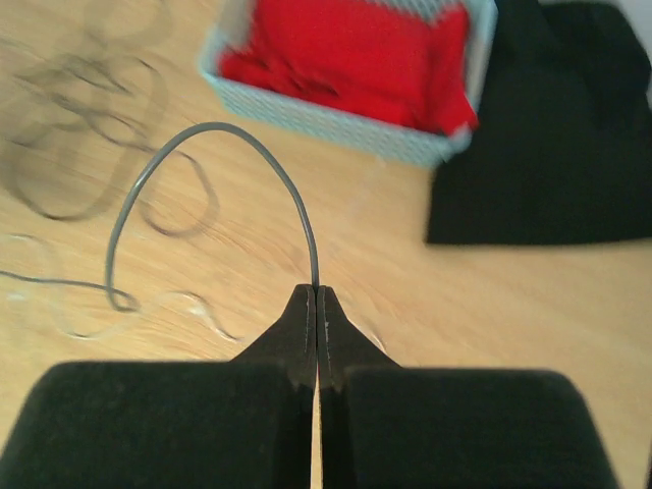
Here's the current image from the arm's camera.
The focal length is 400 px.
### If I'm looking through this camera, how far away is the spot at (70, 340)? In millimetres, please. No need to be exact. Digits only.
437

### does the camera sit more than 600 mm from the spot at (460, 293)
No

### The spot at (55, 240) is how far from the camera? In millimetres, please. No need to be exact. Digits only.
460

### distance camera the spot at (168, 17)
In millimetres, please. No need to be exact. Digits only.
531

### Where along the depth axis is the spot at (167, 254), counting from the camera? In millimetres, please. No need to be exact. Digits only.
462

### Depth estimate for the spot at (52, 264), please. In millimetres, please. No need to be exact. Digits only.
454

